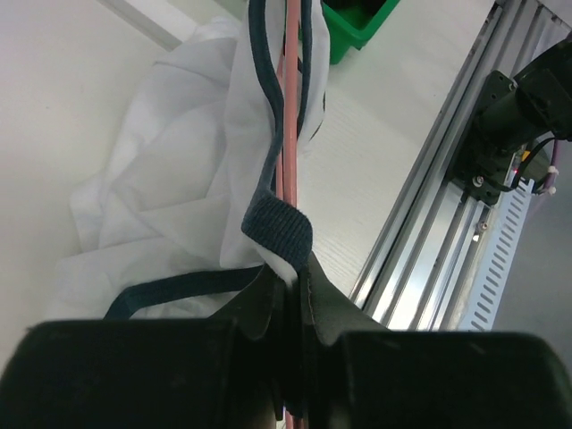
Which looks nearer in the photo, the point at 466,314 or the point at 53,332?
the point at 53,332

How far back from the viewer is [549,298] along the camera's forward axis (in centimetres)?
40.4

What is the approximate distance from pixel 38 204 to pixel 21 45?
0.15 m

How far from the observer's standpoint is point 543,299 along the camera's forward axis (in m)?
0.40

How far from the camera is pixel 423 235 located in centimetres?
37.8

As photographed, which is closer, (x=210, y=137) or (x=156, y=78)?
(x=210, y=137)

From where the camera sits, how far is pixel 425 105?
43.2 centimetres

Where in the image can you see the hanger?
(290, 134)

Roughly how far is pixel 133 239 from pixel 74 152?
11.9 centimetres

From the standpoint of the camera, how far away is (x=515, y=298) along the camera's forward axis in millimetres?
388

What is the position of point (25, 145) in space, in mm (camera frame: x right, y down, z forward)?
(-216, -57, 281)

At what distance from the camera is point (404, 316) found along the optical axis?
34.3 cm

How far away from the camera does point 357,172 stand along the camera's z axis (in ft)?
1.22

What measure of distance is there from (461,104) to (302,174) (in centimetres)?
25.4

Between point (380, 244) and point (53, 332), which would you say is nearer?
point (53, 332)

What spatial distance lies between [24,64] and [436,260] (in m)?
0.43

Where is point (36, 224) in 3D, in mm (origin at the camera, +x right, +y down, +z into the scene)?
(-197, 7, 268)

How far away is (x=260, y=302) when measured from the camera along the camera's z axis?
90 mm
